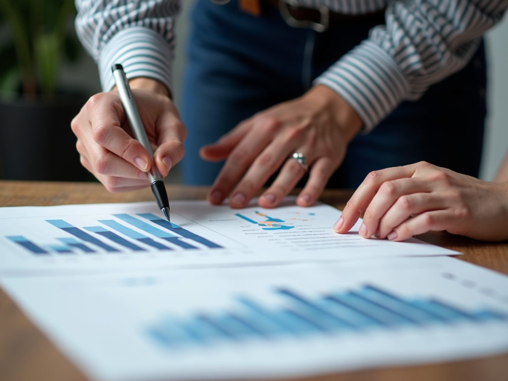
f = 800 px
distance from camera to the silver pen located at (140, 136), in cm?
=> 64.9cm.
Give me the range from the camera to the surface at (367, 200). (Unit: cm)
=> 60.9cm.
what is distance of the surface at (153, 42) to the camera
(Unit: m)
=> 0.751m.
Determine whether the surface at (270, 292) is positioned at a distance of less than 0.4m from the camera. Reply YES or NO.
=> NO.
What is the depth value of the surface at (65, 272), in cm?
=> 50.2cm.
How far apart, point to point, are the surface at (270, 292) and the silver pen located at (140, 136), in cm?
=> 22.3cm.
